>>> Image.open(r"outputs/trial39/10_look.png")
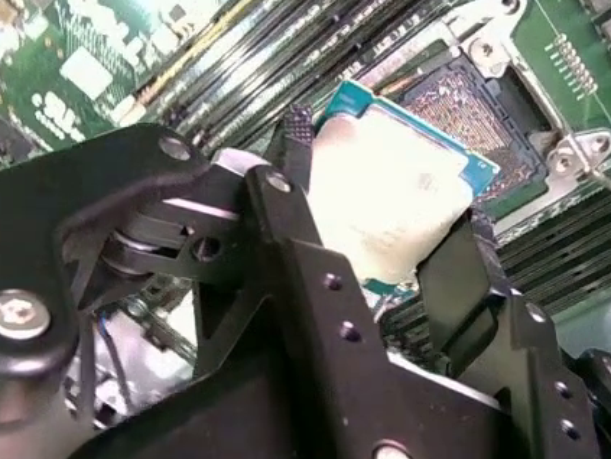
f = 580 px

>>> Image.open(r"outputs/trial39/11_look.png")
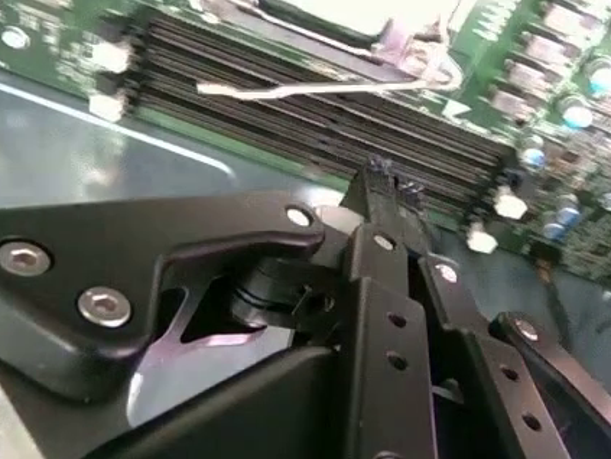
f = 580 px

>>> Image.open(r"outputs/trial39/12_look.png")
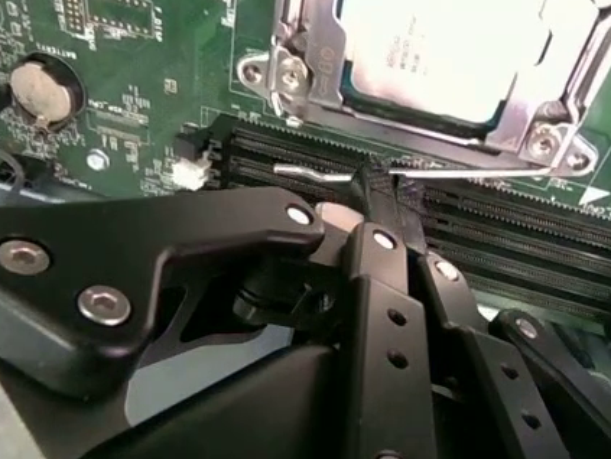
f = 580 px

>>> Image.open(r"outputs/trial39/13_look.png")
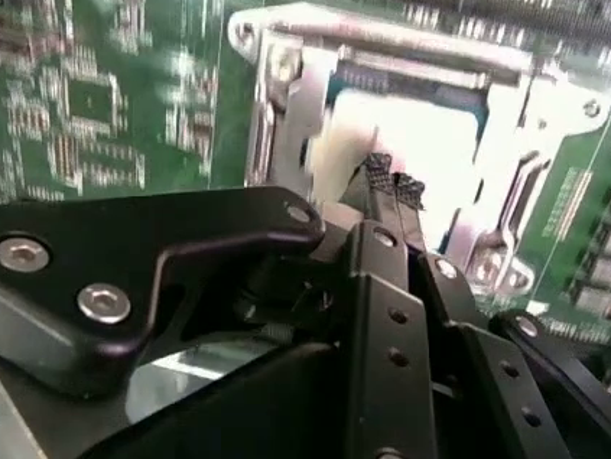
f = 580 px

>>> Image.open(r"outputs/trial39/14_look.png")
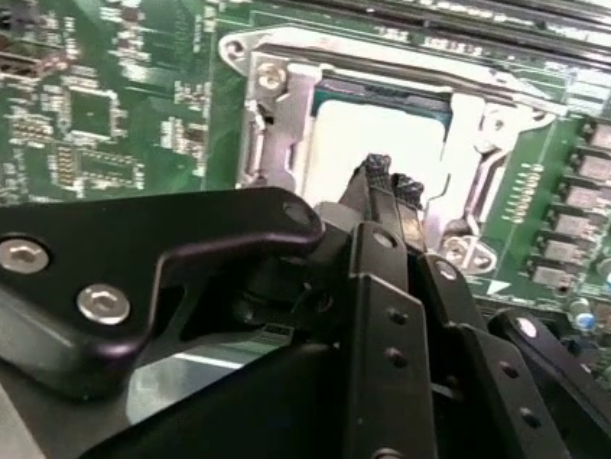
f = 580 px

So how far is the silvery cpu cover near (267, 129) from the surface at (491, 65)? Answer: ~70 millimeters
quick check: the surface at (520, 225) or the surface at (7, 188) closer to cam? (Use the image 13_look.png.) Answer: the surface at (520, 225)
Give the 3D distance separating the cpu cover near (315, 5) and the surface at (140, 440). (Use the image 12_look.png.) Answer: ~113 millimeters
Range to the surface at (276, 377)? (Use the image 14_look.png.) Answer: ~79 millimeters
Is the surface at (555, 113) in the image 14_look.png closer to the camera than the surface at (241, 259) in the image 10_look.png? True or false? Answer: false
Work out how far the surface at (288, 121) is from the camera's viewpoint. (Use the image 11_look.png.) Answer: ~214 millimeters
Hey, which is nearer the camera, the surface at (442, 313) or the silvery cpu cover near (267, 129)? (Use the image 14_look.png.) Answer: the surface at (442, 313)
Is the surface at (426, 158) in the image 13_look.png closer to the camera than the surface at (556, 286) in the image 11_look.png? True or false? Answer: true
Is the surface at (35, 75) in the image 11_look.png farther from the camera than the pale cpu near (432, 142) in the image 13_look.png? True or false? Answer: true
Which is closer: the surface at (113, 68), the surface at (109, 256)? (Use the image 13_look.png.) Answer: the surface at (109, 256)
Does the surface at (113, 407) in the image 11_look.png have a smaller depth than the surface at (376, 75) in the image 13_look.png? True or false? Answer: true
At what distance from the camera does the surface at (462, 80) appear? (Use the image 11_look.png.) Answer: ~192 millimeters
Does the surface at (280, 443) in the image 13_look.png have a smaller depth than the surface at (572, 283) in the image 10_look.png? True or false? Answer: true
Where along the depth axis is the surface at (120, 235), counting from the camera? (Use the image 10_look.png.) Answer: ~99 millimeters
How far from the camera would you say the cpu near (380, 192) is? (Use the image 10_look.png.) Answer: ~143 millimeters
